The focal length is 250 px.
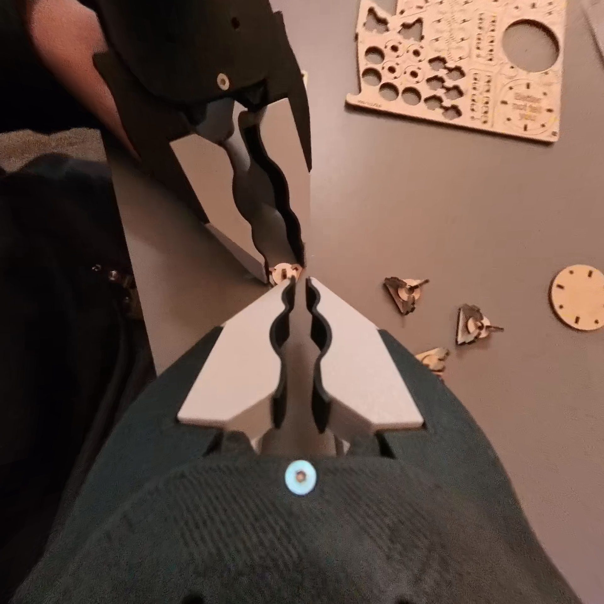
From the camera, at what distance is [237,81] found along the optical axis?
0.395 ft

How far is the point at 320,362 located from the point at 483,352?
0.598 ft

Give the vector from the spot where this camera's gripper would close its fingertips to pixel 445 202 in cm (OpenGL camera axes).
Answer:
(12.0, 6.9, -5.9)

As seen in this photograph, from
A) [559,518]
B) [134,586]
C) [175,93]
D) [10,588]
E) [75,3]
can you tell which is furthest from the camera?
[10,588]

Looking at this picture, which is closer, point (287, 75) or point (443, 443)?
point (443, 443)

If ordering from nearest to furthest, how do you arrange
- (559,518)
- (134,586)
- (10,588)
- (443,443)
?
(134,586)
(443,443)
(559,518)
(10,588)

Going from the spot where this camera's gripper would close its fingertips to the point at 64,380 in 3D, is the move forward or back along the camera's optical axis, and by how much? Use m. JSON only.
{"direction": "forward", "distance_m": 0.058}

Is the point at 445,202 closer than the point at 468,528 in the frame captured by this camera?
No

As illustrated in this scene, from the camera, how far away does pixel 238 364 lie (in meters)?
0.080

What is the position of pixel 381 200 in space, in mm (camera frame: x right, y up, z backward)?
(65, 84, -210)

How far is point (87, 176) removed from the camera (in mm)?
293

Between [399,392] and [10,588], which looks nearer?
[399,392]

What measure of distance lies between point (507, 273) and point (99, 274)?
15.29 inches

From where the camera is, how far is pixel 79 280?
0.813 feet

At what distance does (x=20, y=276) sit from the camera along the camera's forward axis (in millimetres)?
196

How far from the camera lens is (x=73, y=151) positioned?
2.952 feet

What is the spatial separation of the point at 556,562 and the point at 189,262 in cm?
35.2

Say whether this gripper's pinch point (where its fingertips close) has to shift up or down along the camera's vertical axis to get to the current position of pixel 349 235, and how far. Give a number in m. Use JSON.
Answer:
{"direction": "up", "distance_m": 0.039}

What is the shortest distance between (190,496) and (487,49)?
36.6 centimetres

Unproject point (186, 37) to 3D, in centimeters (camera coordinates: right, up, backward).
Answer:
(-4.8, 11.0, -10.6)

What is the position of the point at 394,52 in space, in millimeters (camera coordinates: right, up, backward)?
(82, 220, -223)

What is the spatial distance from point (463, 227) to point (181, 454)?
9.52 inches

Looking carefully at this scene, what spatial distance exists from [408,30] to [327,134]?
12.7 centimetres

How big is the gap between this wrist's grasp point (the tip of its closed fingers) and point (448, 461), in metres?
0.113

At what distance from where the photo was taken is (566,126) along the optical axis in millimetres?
224

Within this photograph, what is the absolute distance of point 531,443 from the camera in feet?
0.634

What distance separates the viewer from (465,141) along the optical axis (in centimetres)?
21.8
